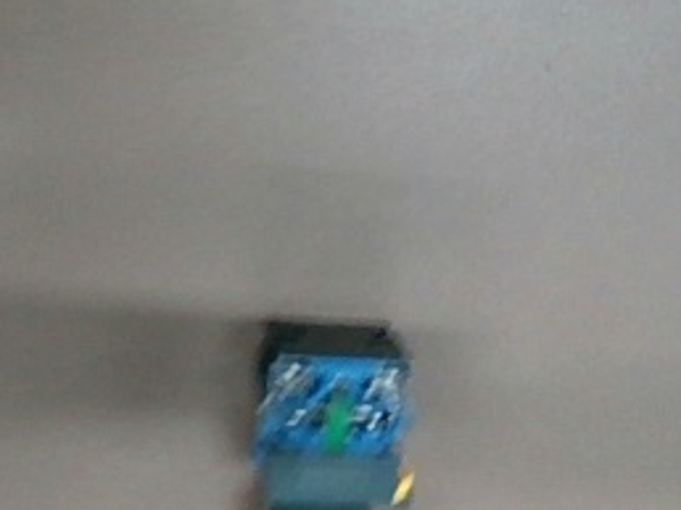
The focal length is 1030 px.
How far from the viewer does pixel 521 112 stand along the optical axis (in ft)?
0.830

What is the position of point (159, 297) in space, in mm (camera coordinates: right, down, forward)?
(-46, 10, 255)

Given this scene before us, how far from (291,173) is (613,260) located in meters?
0.087

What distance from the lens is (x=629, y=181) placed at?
0.860ft

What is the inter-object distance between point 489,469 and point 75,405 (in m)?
0.112

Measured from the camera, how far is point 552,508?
288 mm

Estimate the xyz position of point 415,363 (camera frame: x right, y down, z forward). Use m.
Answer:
(0.019, 0.028, 0.269)

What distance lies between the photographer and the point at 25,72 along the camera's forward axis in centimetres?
23.4

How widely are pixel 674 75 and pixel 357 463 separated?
0.402 ft

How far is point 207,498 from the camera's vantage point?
273 mm

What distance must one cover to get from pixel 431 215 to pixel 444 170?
0.039 feet

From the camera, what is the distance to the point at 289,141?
0.812 feet

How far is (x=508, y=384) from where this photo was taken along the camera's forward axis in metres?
0.275

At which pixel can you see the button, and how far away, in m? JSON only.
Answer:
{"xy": [320, 506], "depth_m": 0.247}

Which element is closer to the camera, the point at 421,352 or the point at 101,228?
the point at 101,228

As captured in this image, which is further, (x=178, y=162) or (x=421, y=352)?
(x=421, y=352)

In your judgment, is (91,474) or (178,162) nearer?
(178,162)

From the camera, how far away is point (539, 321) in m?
0.270
